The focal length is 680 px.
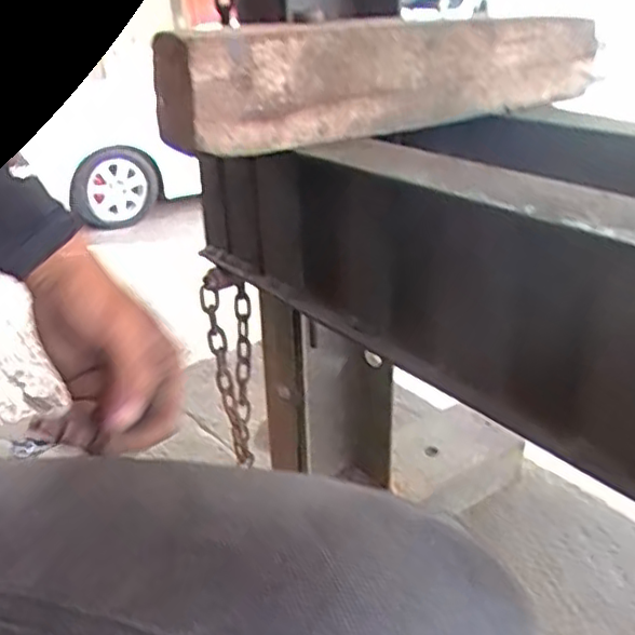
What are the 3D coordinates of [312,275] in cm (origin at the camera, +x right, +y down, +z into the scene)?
(-0.4, -3.1, 50.9)

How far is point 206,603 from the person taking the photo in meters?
0.198

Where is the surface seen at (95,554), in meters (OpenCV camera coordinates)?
(-0.077, 0.082, 0.234)

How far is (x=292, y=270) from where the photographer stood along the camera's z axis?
52.8 centimetres

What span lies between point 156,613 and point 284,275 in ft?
1.178

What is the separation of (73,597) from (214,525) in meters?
0.054

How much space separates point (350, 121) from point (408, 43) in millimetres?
69

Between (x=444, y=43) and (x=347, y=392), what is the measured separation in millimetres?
429

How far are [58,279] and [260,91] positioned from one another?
173 mm

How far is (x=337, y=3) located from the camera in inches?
25.06

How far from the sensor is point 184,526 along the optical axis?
22.1 centimetres

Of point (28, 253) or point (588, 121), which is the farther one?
point (588, 121)

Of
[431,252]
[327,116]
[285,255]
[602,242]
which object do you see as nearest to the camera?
[602,242]

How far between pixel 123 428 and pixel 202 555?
7.83 inches

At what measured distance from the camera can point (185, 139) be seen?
0.442 metres

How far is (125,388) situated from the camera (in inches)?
15.48

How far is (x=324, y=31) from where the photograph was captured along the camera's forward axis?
0.449 m

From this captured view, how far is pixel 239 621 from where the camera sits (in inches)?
7.51

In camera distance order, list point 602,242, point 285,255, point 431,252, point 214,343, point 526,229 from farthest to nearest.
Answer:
point 214,343
point 285,255
point 431,252
point 526,229
point 602,242

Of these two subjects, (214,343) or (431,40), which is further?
(214,343)

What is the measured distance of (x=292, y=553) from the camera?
0.199 meters

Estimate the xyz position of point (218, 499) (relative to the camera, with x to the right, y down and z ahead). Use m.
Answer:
(-0.033, 0.061, 0.228)

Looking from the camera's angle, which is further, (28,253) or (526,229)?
(28,253)
